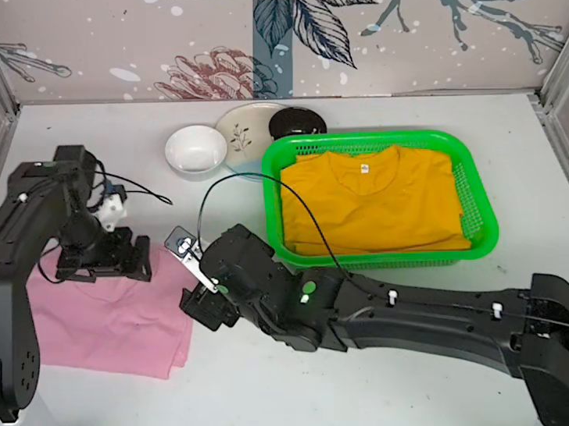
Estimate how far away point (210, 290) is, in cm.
72.1
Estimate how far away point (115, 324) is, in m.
0.91
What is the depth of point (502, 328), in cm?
47.6
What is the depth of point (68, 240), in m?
0.75
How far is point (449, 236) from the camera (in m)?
0.96
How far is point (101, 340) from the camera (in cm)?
89.7
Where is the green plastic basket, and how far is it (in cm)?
(480, 225), 94.7 cm
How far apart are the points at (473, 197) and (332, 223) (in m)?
0.24
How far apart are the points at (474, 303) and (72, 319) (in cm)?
63.6
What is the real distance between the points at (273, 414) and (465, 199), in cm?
48.1
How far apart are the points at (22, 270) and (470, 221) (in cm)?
72.1
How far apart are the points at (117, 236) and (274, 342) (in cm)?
29.9
